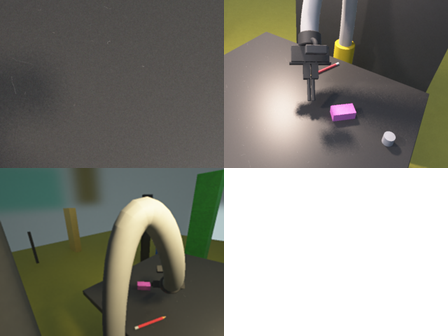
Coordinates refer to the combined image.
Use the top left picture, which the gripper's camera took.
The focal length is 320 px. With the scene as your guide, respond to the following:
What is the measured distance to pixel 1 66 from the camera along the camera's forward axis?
241 millimetres

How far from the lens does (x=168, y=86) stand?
249mm

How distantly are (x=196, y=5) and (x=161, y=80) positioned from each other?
12.6 centimetres

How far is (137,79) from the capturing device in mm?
250

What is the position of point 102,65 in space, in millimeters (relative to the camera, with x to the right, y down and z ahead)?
(-7, -15, 257)

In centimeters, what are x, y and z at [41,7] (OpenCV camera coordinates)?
(-6.8, -7.4, 30.9)

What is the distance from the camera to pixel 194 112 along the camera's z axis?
232 mm

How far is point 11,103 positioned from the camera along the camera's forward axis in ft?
0.707

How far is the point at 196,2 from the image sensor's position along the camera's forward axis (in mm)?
347

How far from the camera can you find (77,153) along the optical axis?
19.4cm

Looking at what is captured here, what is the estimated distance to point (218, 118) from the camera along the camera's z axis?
0.756 feet

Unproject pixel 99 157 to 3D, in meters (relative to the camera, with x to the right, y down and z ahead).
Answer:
(-0.008, 0.045, 0.194)

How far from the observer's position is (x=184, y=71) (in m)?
0.264
